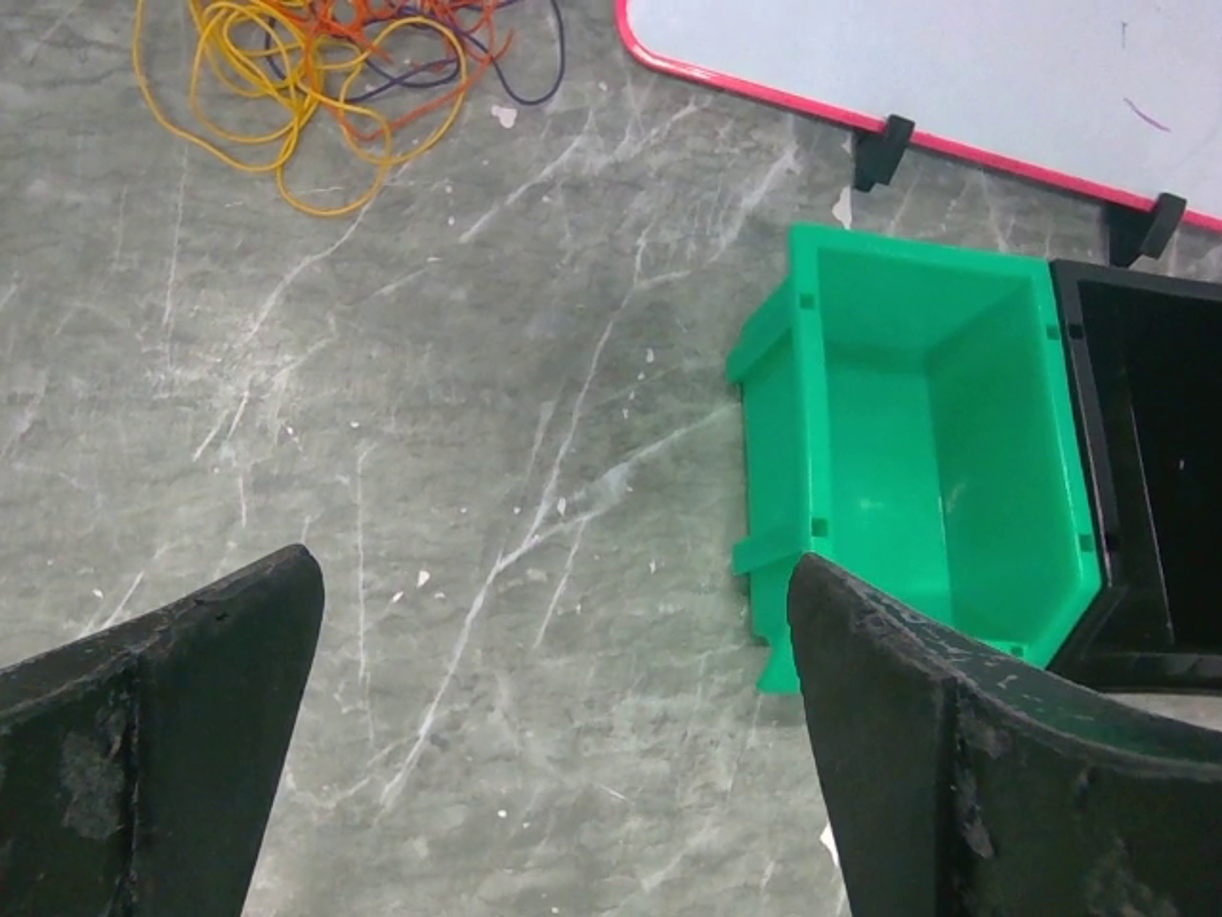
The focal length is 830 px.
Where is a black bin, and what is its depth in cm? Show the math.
Location: (1203, 612)
Opposite edges: (1186, 690), (1188, 281)
Apparent size = sqrt((1188 - 1186)^2 + (690 - 281)^2) = 409 px
Real size: about 17.7 cm
Depth = focal length * real size / apparent size = 830 * 17.7 / 409 = 35.9 cm
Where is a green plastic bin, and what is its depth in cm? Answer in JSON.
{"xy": [900, 354], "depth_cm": 40.2}
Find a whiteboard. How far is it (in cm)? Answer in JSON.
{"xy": [1203, 100], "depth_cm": 39.6}
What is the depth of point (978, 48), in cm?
38.9
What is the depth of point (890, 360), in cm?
40.4
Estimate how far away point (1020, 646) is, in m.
0.337
